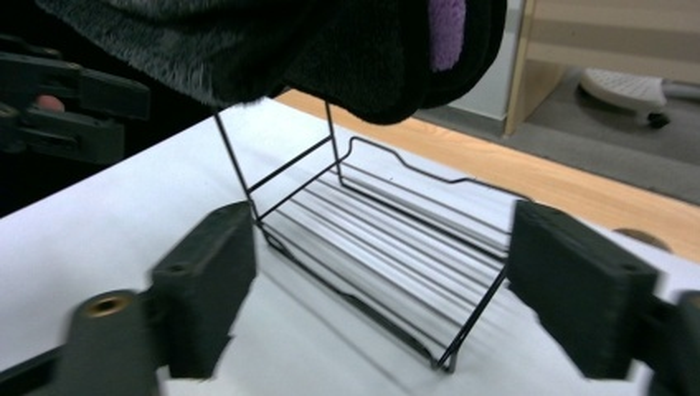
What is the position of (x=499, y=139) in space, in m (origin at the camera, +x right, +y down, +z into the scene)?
(0.614, -0.239, 1.465)

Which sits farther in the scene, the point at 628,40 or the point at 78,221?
the point at 628,40

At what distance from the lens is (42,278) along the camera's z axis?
0.35m

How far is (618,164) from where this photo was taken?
4.136 ft

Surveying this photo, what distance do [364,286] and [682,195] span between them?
131.9 centimetres

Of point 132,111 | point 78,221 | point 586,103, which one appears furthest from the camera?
point 586,103

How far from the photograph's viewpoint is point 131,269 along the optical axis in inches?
13.42

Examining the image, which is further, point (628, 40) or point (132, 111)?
point (628, 40)

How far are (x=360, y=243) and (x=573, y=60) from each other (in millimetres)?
1228

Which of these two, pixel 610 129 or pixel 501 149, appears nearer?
pixel 501 149

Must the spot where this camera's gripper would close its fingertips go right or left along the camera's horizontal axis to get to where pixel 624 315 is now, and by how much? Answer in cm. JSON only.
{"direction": "right", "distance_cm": 4.1}

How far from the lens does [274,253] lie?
33.3 centimetres

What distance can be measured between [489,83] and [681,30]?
1.810 feet

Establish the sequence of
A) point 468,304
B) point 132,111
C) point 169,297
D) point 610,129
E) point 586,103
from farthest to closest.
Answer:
point 586,103 > point 610,129 > point 468,304 > point 132,111 > point 169,297

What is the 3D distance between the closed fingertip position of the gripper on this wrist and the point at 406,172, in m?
0.30

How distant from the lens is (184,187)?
43.4 centimetres

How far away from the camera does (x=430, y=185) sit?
14.88 inches

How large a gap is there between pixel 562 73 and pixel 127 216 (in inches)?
75.36

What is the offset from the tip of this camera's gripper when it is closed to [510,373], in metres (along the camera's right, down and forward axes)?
(0.095, 0.107, 0.116)

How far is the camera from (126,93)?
0.782ft

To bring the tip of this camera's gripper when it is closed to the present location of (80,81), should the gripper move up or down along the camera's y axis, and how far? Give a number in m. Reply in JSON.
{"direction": "up", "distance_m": 0.081}

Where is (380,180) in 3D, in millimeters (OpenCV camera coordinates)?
(34, -19, 395)

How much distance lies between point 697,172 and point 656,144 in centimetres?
17.3

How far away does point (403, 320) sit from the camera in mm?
266

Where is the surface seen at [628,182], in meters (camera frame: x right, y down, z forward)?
(0.933, -0.051, 1.190)

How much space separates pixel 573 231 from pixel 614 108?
6.088ft

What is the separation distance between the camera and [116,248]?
0.37m
